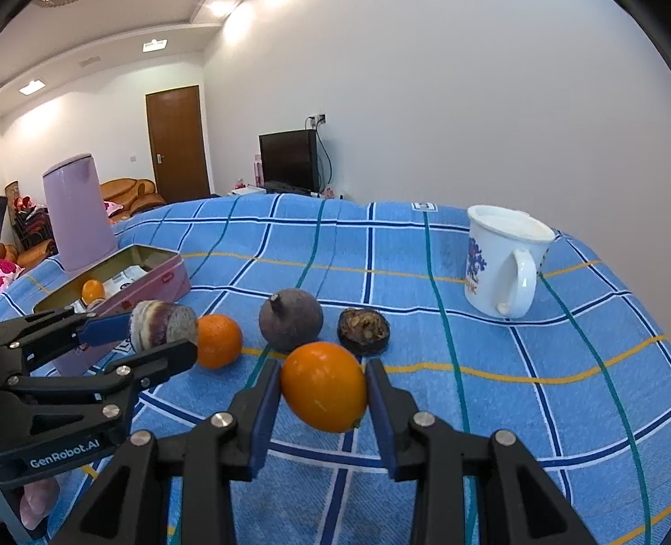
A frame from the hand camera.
Is the surface at [414, 125] at a shallower depth than the surface at [401, 361]? Write 1 for yes and 0 for no. 0
What's the range from the camera to the surface at [454, 322] (centimetres)? Around 24 centimeters
Give the 3D distance separating the surface at [414, 125] and the surface at [529, 384]. Give it in centimetres. Around 139 centimeters
How far from the surface at [493, 293] is the surface at [502, 282] (centimetres)? Around 2 centimeters
Range to the surface at [502, 282] (centimetres)? Around 23 centimeters
